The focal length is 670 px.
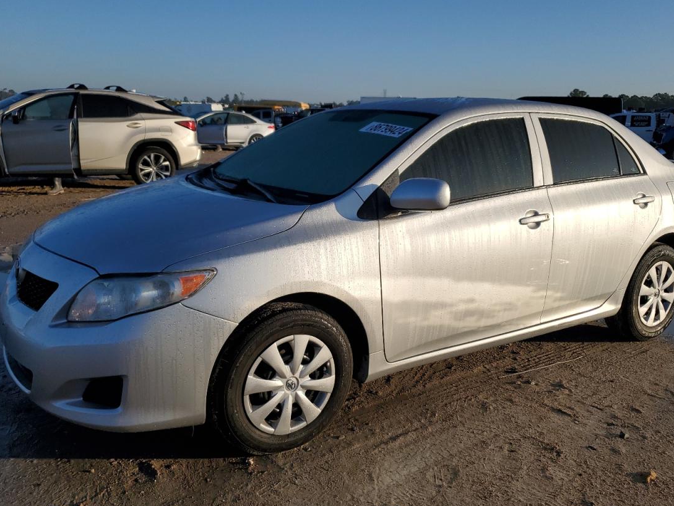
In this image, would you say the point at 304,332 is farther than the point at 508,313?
No

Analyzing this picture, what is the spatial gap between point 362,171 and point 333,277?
67cm

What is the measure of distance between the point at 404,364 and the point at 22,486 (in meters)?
1.86

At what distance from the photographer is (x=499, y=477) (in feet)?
9.94

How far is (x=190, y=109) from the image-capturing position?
52137 mm

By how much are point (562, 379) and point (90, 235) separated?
288cm

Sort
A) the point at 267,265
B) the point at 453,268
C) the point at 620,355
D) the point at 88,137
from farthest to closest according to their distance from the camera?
the point at 88,137
the point at 620,355
the point at 453,268
the point at 267,265

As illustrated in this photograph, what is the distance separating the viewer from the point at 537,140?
160 inches

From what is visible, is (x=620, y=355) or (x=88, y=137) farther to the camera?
(x=88, y=137)

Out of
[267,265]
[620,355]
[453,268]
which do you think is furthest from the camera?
[620,355]

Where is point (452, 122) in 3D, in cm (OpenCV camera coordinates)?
(65, -73, 373)

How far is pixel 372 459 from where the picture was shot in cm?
316

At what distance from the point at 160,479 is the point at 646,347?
3.50 m

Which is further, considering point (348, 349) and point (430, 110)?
point (430, 110)

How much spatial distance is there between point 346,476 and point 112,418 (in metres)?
1.05

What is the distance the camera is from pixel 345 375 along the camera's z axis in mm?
3254

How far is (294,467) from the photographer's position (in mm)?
3087

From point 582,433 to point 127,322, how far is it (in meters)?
2.35

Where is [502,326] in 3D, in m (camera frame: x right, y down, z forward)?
(0.96, 0.42, 3.84)

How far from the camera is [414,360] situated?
3.53 meters

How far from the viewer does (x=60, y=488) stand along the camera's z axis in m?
2.89

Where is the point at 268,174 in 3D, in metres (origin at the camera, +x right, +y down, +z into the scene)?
(-0.40, -0.46, 3.91)

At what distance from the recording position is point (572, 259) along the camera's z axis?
403 cm
